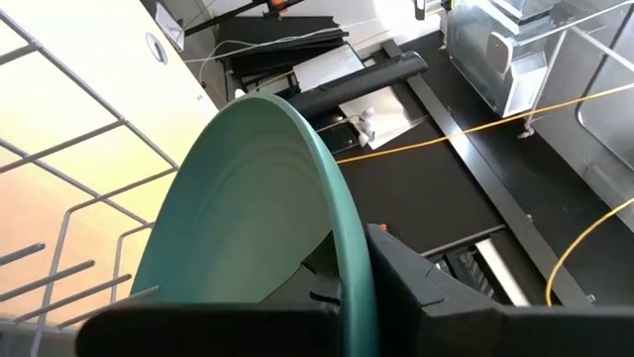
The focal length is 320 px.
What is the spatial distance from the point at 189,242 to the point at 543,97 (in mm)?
3655

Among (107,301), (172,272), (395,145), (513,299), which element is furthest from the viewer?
(395,145)

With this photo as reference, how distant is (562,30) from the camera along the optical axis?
2383mm

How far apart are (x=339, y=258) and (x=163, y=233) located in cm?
17.6

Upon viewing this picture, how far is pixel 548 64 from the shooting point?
2.633m

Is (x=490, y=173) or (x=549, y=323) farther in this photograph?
(x=490, y=173)

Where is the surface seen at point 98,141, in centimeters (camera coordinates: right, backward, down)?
(-30.1, -43.2, -5.5)

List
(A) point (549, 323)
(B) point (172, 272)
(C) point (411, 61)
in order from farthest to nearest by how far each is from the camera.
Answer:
(C) point (411, 61) → (B) point (172, 272) → (A) point (549, 323)

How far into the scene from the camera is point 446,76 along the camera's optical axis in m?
3.533

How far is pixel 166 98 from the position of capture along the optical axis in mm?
693

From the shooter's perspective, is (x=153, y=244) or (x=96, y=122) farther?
(x=96, y=122)

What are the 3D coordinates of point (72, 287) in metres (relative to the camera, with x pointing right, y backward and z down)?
(-0.247, -0.317, 0.105)

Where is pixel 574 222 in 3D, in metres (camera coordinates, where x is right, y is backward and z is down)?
(2.254, -2.812, 0.362)

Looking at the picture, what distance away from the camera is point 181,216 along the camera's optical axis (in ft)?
0.695

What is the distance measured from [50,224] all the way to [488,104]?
3673 mm

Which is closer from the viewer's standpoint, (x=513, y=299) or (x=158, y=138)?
(x=158, y=138)

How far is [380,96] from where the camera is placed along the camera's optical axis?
3579 mm

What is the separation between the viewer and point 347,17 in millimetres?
3535

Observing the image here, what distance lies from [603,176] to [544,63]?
3.561 ft

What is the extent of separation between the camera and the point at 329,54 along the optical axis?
3565 mm

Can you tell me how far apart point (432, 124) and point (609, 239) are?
1.805 m

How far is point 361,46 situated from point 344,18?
35.2 cm

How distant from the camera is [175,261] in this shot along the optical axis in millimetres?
209
